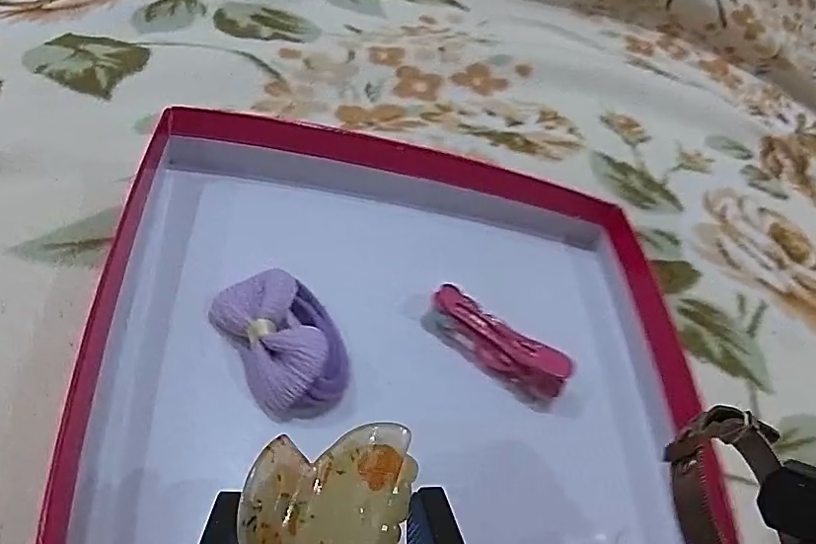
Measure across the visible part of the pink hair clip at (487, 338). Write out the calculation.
Real size ≈ 5.8 cm
Endpoints: (431, 303), (564, 386)
Apparent size = √((564 − 431)² + (386 − 303)²) = 157 px
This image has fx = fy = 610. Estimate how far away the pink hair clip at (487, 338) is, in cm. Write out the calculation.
Distance = focal length × real size / apparent size = 610 × 5.8 / 157 = 22.5 cm
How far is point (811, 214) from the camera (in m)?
0.37
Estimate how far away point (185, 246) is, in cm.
22.0
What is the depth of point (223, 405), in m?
0.19
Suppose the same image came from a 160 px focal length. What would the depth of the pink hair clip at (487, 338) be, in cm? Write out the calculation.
Distance = focal length × real size / apparent size = 160 × 5.8 / 157 = 5.9 cm
